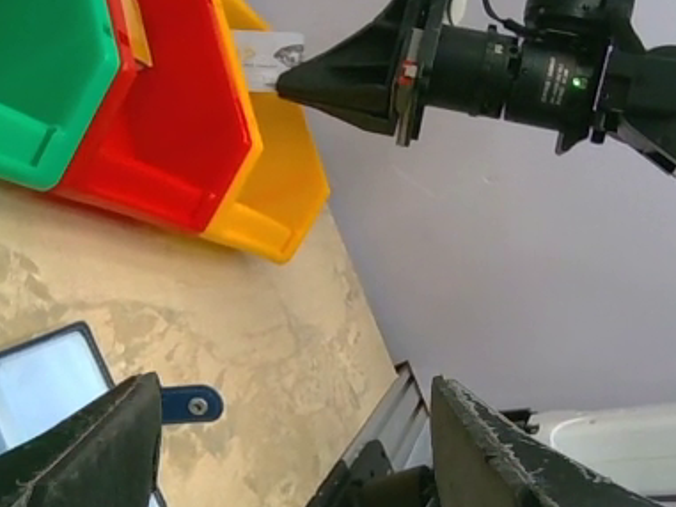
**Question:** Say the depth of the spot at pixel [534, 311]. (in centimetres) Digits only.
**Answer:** 75.4

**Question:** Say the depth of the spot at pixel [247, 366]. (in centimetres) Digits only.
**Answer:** 47.9

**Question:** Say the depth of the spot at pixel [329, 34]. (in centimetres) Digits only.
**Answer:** 77.3

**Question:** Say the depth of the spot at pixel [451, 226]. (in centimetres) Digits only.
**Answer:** 76.4

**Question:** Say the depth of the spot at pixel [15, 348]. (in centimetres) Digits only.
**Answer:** 28.7

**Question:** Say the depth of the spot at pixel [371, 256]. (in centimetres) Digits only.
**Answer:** 79.2

